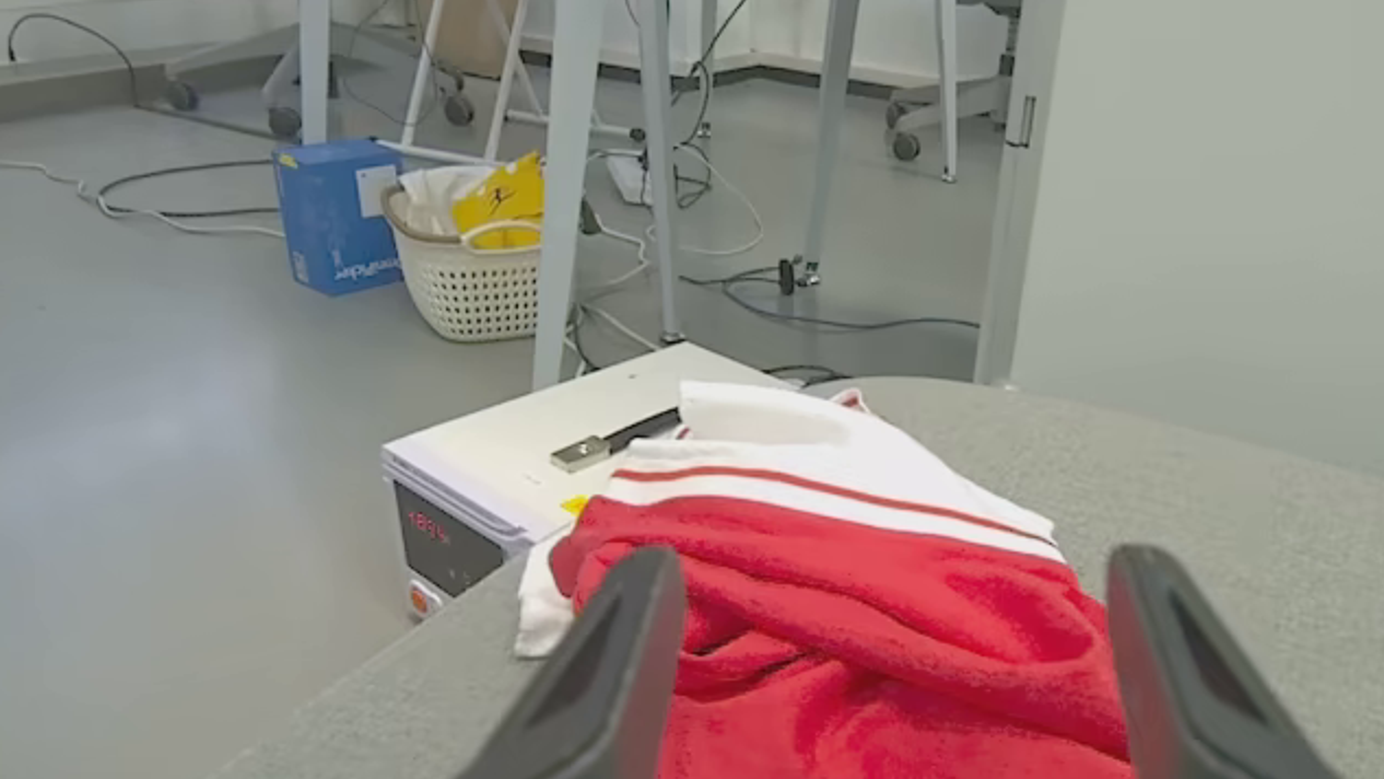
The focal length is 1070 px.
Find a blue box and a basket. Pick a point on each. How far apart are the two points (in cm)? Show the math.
Blue box: at (339, 171), depth ≈ 151.3 cm
Basket: at (466, 281), depth ≈ 141.4 cm
Difference across the image ≈ 28.2 cm
Depth difference = 151.3 - 141.4 = 9.9 cm
Distance = √(difference across the image² + depth difference²) = √(28.2² + 9.9²) = 29.9 cm
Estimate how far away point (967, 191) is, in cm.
232.6
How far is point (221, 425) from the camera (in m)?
1.241
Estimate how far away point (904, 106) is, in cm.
277.6
